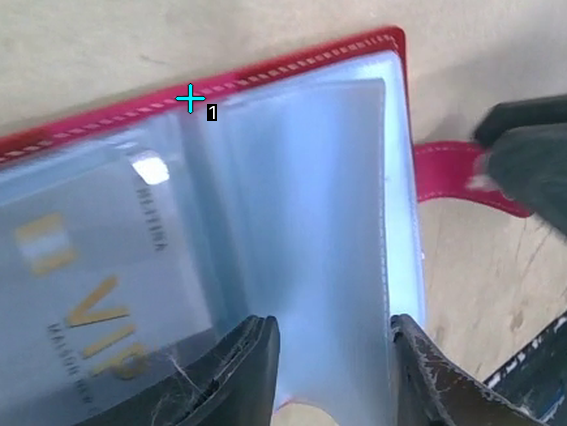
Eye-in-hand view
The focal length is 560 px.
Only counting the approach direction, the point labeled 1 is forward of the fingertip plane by 2.7 cm.
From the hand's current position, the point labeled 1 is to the left.
